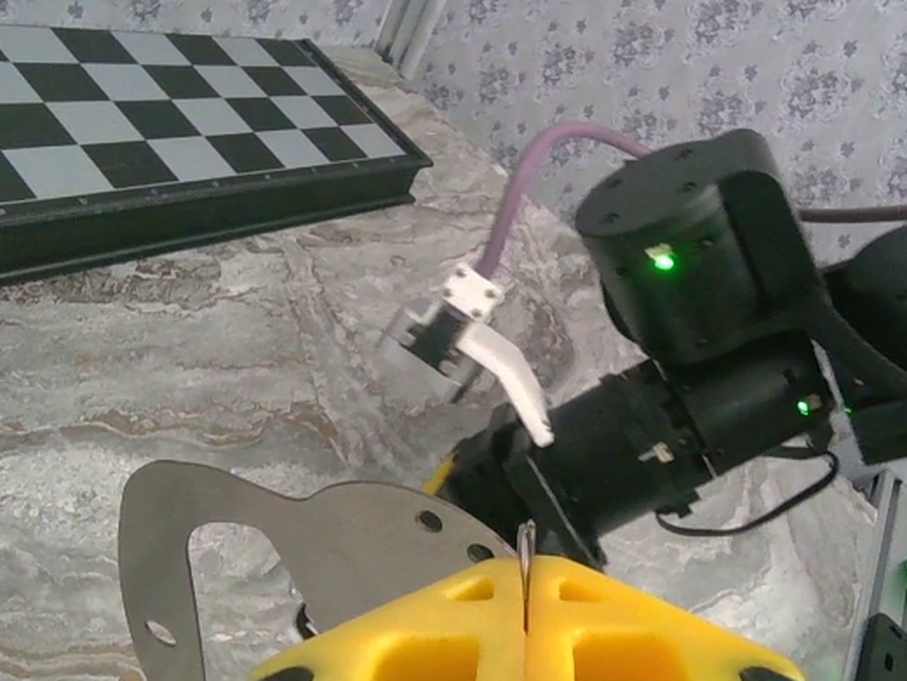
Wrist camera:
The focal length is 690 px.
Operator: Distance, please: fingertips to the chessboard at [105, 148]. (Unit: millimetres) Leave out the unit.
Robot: 421
